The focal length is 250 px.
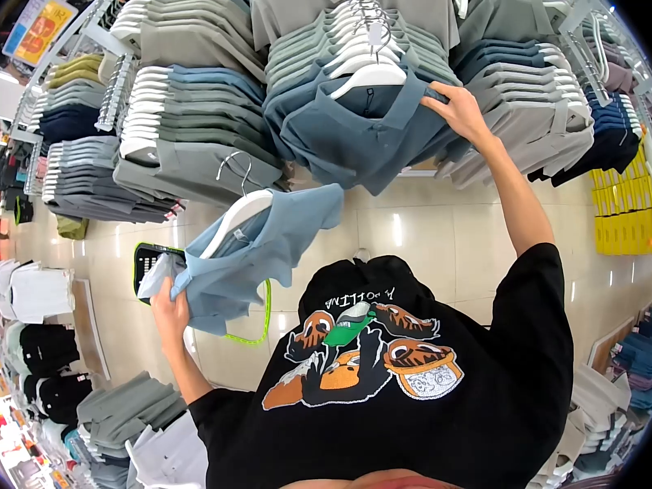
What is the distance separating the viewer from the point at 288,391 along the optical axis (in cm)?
29.8

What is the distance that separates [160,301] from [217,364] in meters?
1.45

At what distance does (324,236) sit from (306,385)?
4.295 feet

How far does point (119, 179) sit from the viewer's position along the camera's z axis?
522 millimetres

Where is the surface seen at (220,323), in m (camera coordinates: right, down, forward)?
(-0.262, 0.200, 0.572)

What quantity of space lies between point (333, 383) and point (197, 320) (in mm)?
349

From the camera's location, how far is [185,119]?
0.44 m

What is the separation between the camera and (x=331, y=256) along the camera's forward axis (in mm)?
1457

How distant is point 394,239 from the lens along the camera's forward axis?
56.18 inches

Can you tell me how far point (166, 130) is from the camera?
0.42m

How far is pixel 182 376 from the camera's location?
1.205 feet

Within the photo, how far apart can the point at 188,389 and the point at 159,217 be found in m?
1.00

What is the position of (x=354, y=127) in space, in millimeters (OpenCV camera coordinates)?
(59, -231, 460)

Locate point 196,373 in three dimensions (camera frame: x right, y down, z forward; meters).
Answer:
(-0.250, 0.256, 0.399)

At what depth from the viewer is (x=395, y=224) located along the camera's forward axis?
1.44 m

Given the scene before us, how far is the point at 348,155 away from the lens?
2.030ft

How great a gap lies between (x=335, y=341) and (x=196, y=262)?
9.71 inches
